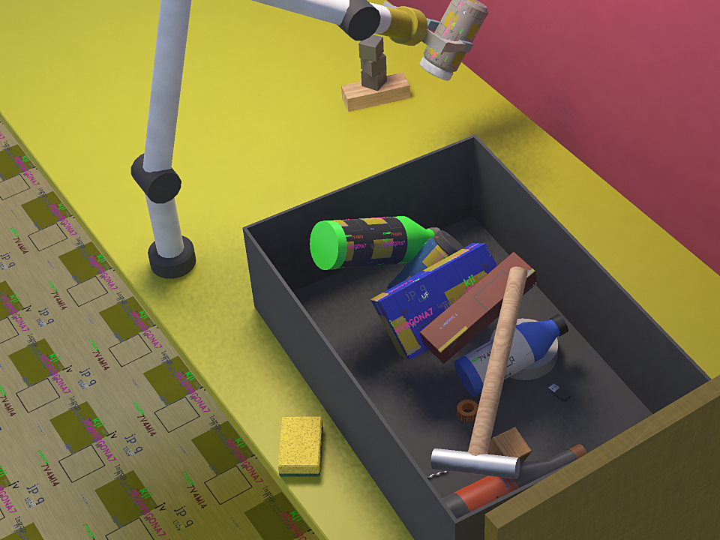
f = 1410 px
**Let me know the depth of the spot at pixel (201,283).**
about 2.23 m

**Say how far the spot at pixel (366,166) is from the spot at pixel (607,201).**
about 0.41 m

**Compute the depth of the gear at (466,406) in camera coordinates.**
about 2.01 m

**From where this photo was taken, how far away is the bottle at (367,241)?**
about 2.00 m

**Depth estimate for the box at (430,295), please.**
about 1.97 m

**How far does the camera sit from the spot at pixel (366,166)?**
about 2.40 m

